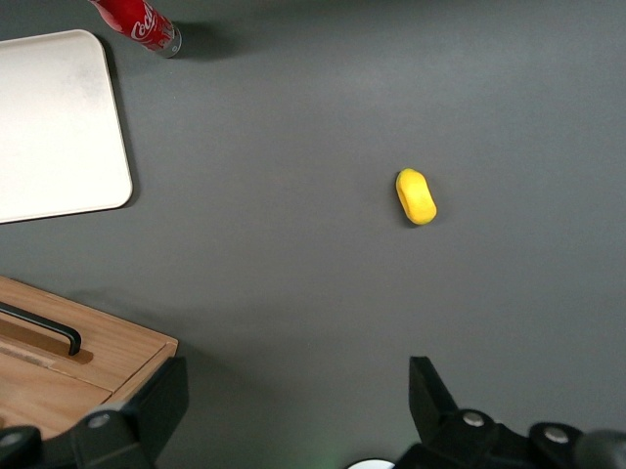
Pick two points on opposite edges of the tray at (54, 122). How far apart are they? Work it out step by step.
Real size ≈ 27.2 cm
Edges: (43, 35), (68, 214)
Size in the image = √((68 - 43)² + (214 - 35)²) = 181 px
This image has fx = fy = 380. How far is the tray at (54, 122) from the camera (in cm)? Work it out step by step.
Distance from the camera = focal length × real size / size in the image = 380 × 27.2 / 181 = 57.1 cm
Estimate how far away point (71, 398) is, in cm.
44.2
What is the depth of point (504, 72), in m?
0.55
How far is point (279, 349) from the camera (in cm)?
62.6
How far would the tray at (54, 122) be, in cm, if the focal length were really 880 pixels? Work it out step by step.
Distance from the camera = focal length × real size / size in the image = 880 × 27.2 / 181 = 132.2 cm
